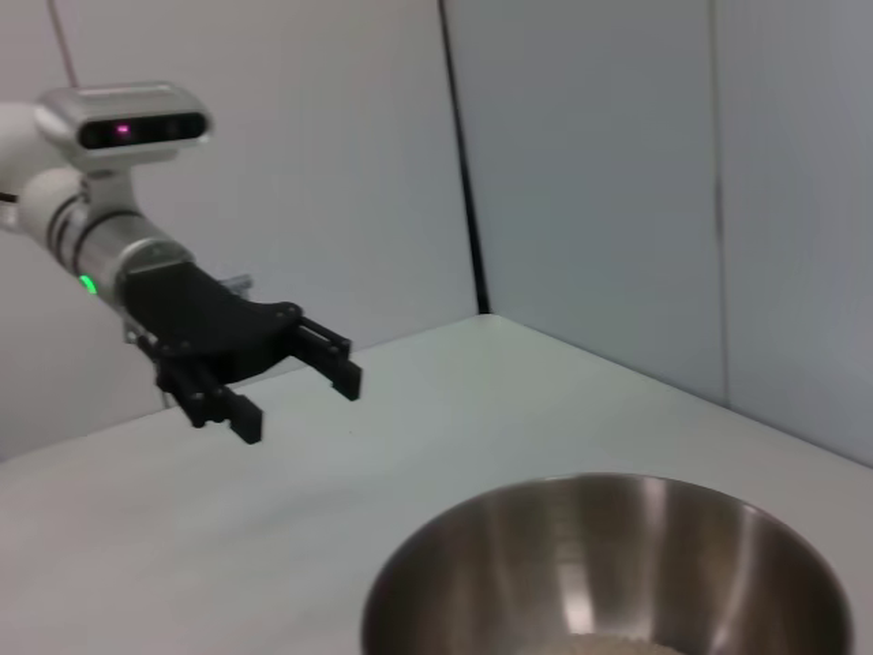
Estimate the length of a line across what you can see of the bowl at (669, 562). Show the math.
Real span ≈ 21.2 cm
Opposite edges: (388, 564), (825, 564)
Apparent span = 825 − 388 = 437 px
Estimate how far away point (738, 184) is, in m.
0.646
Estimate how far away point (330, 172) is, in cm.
93.0
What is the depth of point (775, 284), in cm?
64.4
